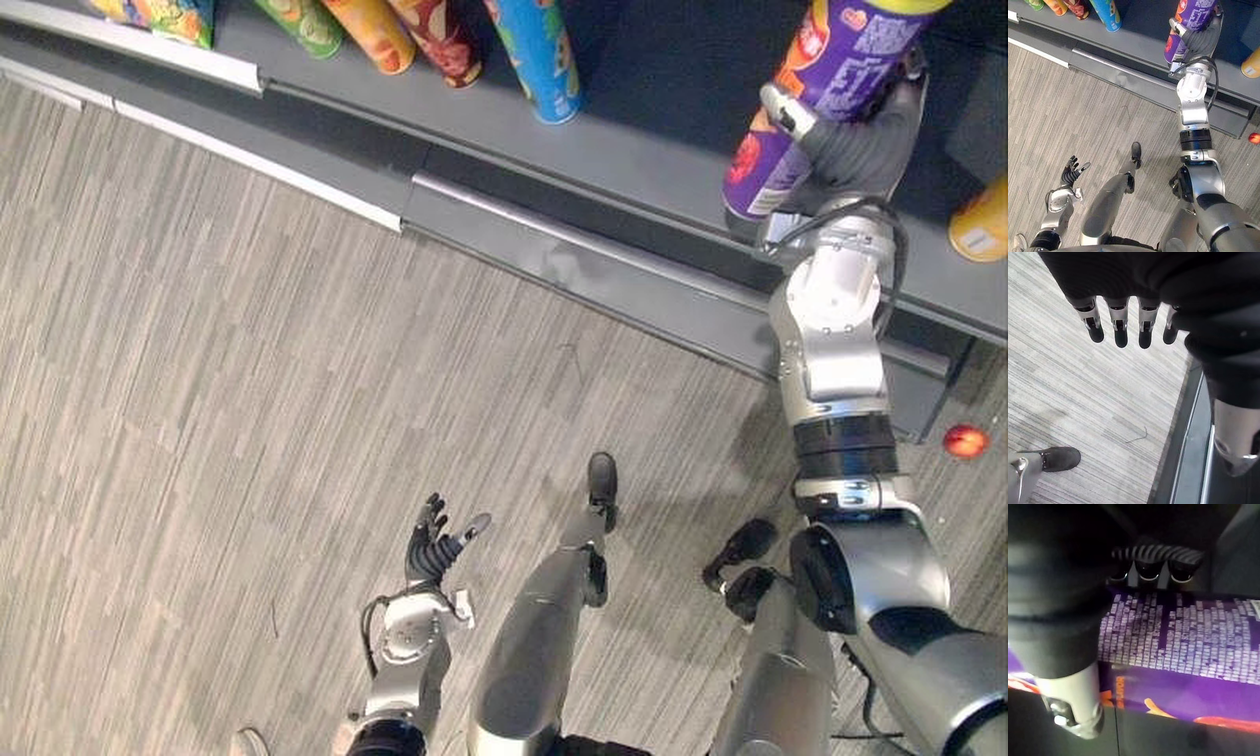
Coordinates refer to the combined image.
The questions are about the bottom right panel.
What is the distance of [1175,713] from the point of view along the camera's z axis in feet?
0.279

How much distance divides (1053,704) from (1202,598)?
0.300 ft

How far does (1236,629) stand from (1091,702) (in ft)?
0.255

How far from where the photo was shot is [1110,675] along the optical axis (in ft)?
0.265

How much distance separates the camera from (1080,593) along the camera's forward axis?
46 millimetres

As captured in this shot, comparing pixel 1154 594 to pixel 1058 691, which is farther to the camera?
pixel 1154 594

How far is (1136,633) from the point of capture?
0.080 metres

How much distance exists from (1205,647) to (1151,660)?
0.026 m

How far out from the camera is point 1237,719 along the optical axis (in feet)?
0.269

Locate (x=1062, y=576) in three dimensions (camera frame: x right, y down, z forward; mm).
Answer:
(-19, -14, 41)

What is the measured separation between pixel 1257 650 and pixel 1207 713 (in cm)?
3.8

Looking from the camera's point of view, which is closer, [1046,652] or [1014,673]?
[1046,652]

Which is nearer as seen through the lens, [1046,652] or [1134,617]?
[1046,652]

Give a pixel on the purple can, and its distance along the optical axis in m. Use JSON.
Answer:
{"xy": [1197, 645], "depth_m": 0.079}

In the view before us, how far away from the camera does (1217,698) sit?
7.9 cm

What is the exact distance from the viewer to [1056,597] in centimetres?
4.3

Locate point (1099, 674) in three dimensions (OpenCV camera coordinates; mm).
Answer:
(-18, 23, 80)

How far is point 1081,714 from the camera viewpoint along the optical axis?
0.073 meters
